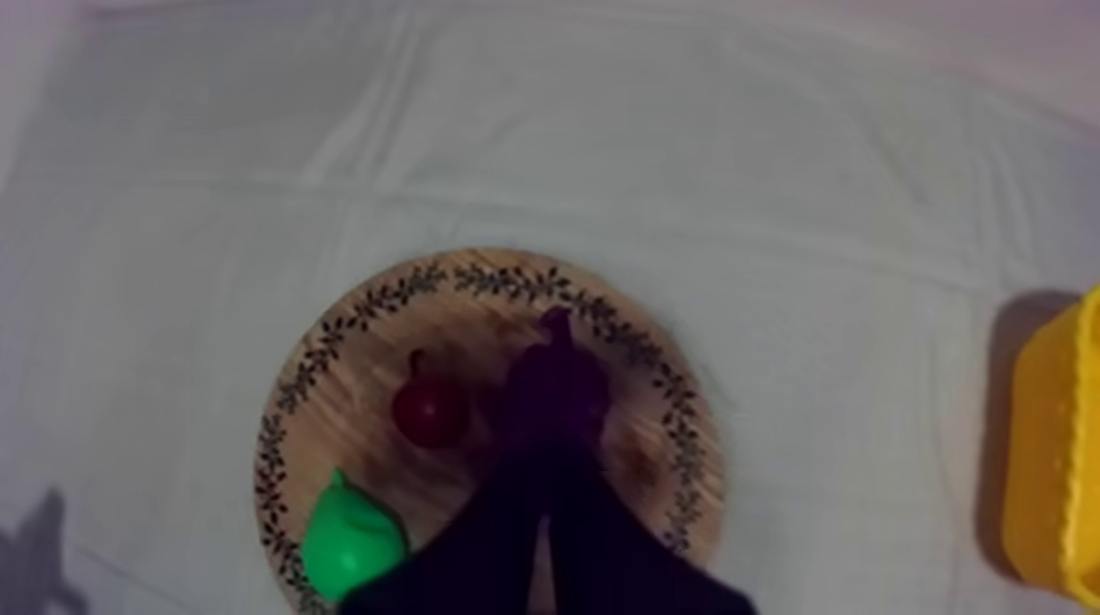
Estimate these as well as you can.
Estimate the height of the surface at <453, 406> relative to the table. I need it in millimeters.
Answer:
Measured up from the table, the surface at <453, 406> is at 32 millimetres.
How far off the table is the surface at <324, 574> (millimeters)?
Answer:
The surface at <324, 574> is 48 millimetres above the table.
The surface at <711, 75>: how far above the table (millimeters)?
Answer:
The surface at <711, 75> is 0 millimetres above the table.
